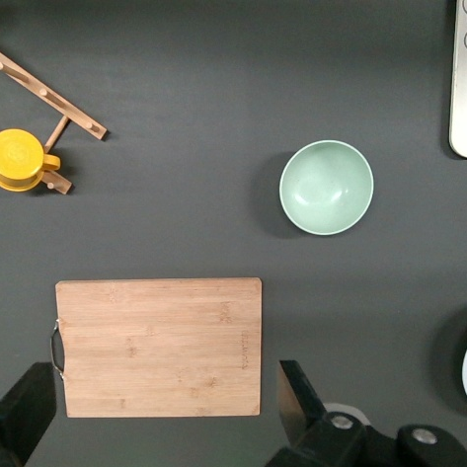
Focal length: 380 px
Compute the depth of the yellow cup in camera coordinates. (Unit: centimetres) Digits only. 48.9
Grasp planning: width of the pale green bowl (centimetres)? Digits only. 13.2
What's the wooden cutting board's width (centimetres)? Digits only. 32.3
